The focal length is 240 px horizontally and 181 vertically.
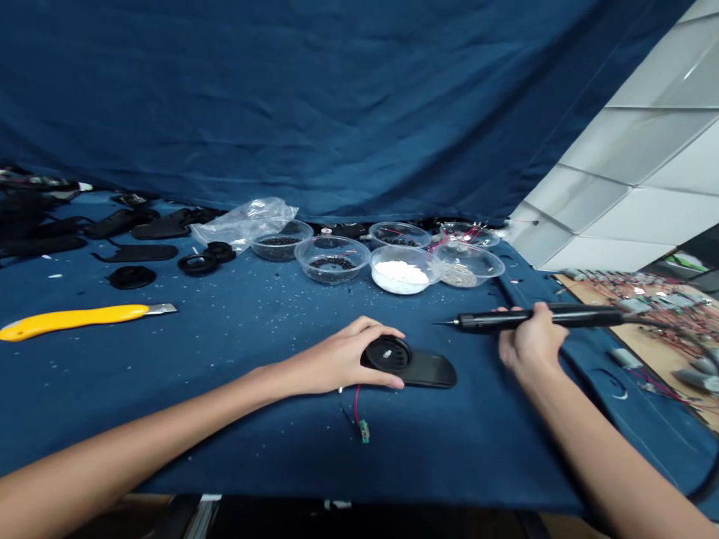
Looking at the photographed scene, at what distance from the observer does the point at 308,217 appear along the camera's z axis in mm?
550

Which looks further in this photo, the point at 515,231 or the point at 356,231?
the point at 515,231

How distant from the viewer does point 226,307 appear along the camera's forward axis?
363 millimetres

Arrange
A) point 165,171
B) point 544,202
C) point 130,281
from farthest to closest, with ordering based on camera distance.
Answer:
point 544,202 → point 165,171 → point 130,281

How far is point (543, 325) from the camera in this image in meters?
0.304

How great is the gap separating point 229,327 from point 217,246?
0.748 feet

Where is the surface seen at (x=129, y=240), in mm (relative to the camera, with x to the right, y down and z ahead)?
(-463, -78, 458)

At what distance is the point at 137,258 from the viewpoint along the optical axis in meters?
0.424

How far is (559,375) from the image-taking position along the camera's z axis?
0.262 metres

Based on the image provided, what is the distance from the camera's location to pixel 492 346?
1.228 ft

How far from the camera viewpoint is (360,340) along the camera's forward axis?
0.264 m

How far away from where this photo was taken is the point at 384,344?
0.297 metres

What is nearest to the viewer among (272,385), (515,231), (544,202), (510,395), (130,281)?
(272,385)

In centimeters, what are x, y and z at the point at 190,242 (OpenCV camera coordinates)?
(-36.2, -7.8, 49.3)

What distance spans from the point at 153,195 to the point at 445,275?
741 mm

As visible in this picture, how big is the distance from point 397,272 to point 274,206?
1.118 feet

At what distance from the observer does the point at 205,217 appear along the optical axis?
1.818 feet

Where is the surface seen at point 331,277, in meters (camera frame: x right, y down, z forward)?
(-0.054, 0.021, 0.448)

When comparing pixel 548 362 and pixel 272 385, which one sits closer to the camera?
pixel 272 385

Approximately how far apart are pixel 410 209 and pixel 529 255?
1.141ft

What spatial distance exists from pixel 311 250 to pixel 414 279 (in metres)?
0.235

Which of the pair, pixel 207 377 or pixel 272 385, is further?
pixel 207 377

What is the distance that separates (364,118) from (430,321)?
1.615 ft
